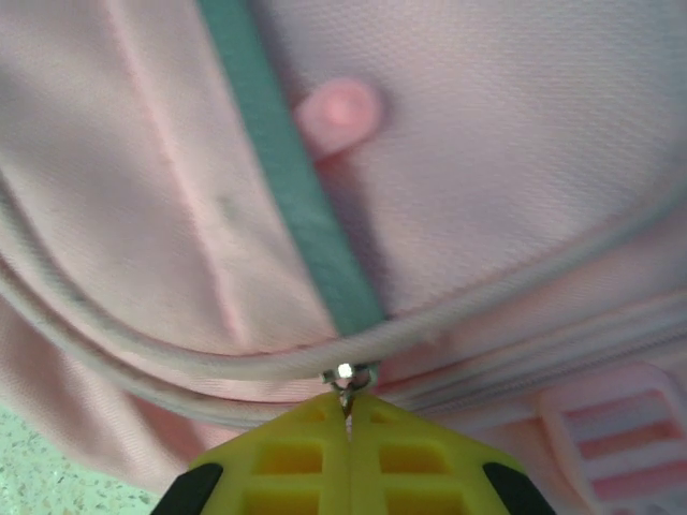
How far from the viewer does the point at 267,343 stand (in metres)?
0.08

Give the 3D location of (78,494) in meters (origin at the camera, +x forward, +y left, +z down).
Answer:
(0.168, 0.107, 0.094)

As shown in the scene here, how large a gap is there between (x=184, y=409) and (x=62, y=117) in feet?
0.23

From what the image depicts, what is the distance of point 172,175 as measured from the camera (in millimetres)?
85

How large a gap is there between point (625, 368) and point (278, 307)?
0.08 metres

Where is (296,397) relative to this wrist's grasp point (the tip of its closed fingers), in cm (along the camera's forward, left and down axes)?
(0.5, 1.3, -0.3)

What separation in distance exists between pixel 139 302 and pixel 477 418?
0.274ft

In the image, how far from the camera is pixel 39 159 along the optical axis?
0.276 ft

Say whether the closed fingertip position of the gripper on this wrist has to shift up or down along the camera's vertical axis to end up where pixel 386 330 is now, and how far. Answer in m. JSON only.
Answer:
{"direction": "up", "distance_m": 0.021}

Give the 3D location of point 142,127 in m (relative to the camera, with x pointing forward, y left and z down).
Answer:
(0.085, 0.041, -0.027)

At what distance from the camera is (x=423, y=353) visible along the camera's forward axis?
95 mm

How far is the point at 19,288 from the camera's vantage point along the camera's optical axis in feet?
0.29

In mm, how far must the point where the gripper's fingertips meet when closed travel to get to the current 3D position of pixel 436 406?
23

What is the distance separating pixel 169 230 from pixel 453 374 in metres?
0.07

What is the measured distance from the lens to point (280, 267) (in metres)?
0.08

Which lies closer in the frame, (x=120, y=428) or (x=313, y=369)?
(x=313, y=369)

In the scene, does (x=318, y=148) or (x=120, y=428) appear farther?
(x=120, y=428)

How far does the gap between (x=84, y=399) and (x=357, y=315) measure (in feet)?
0.30

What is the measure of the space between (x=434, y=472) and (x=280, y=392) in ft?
0.13

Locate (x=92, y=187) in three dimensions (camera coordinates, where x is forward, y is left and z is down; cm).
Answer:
(8.5, 5.1, -1.5)

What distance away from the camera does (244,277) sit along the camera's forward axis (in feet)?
0.27

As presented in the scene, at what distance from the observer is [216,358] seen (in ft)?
0.28

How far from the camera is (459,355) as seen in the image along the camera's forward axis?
96mm

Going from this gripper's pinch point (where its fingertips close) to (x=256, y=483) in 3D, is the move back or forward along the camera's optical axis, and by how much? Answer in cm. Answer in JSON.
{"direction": "back", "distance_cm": 3.5}
